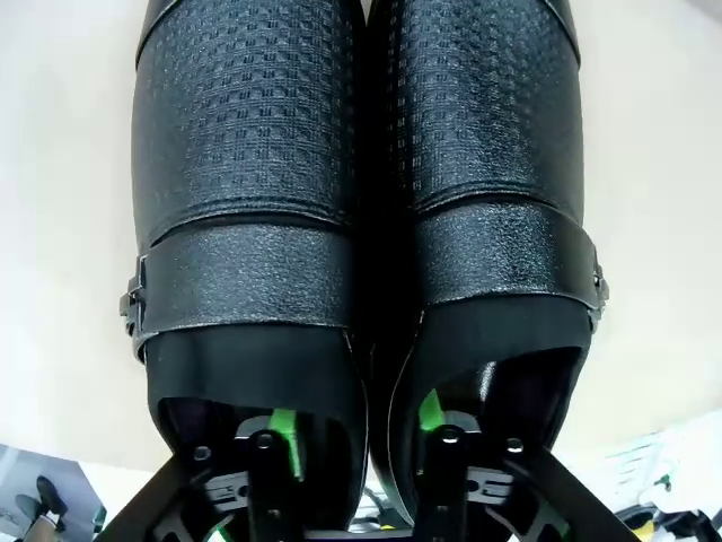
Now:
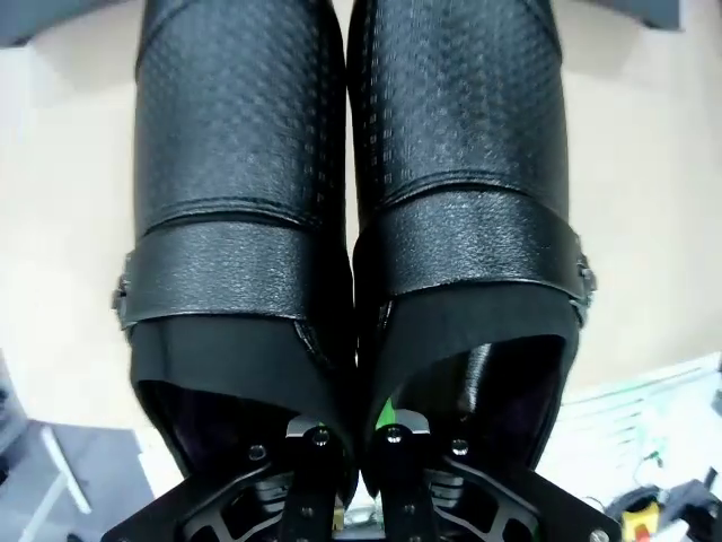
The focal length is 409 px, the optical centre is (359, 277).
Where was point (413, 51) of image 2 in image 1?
moved
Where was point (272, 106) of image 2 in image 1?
moved
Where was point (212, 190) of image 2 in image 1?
moved
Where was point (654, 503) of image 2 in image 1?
[651, 521]
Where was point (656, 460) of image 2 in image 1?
[664, 484]
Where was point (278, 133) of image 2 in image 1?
moved
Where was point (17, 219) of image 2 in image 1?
out of view
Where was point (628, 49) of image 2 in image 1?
out of view
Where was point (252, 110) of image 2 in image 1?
moved
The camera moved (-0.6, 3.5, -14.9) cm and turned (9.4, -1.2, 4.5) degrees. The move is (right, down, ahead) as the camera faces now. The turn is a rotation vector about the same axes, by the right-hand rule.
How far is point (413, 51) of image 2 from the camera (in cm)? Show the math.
In image 1: it moved, so can't triangulate
Depth by eye: about 11.0 cm
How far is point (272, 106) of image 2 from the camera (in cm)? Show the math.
In image 1: it moved, so can't triangulate
Depth by eye: about 10.5 cm
